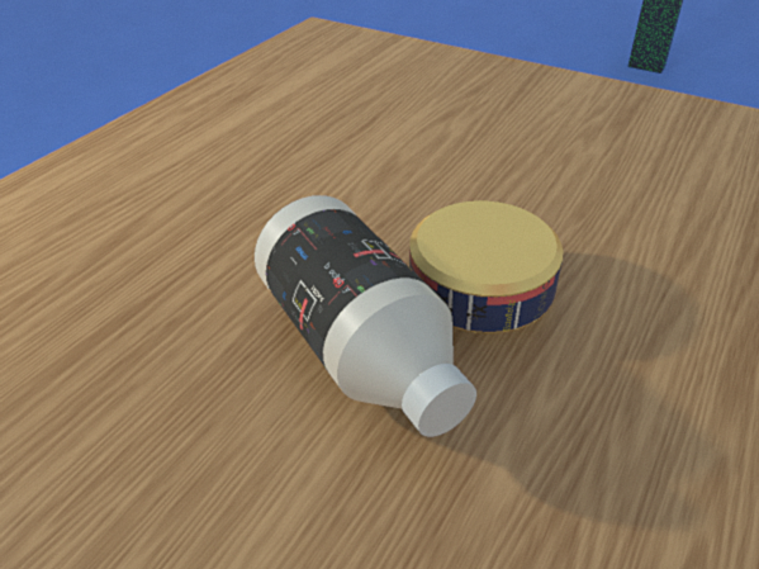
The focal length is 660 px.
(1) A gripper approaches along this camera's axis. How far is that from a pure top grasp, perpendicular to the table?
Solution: 50 deg
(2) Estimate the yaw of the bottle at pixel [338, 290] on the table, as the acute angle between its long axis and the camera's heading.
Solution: 29 deg
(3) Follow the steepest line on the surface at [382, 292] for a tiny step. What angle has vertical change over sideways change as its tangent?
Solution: 4 deg
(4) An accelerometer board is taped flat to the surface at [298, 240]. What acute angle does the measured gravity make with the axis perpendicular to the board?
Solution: 30 deg
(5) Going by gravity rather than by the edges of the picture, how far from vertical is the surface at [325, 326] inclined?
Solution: 29 deg
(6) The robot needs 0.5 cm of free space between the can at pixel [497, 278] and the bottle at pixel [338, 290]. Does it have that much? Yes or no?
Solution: yes
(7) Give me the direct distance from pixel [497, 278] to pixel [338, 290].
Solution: 8.9 cm
